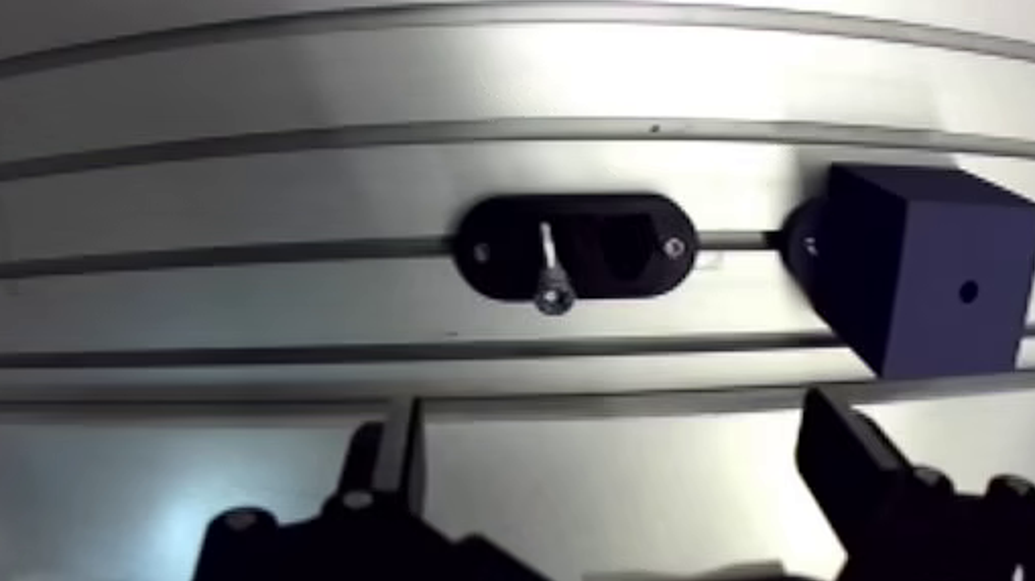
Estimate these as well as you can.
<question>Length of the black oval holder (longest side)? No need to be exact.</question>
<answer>Estimated 106 mm.</answer>
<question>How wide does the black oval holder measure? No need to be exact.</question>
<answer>Close to 44 mm.</answer>
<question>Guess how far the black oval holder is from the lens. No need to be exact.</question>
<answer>The camera is 320 mm from the black oval holder.</answer>
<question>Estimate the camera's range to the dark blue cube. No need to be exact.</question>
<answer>Close to 262 mm.</answer>
